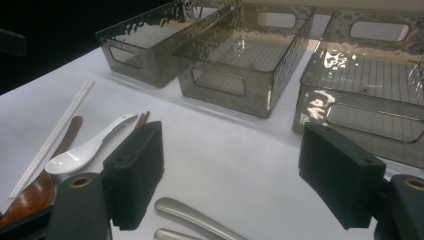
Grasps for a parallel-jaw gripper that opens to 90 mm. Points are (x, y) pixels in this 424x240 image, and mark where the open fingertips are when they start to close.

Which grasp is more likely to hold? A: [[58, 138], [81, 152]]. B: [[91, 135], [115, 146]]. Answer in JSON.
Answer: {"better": "B", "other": "finger_hits_object"}

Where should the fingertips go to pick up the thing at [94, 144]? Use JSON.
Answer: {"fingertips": [[79, 142], [108, 156]]}

